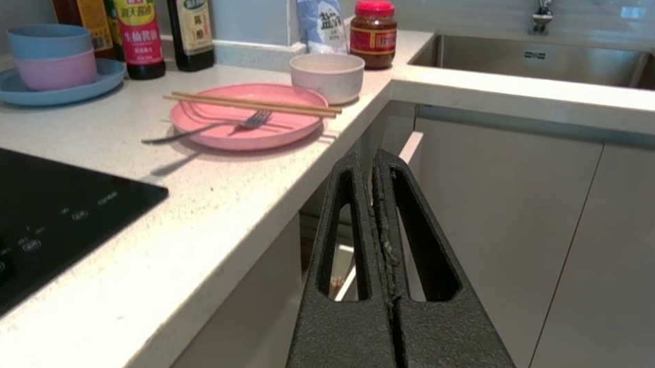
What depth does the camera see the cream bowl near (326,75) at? 65.7cm
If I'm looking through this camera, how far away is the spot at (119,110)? 66.1cm
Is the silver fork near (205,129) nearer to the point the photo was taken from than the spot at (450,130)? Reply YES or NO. YES
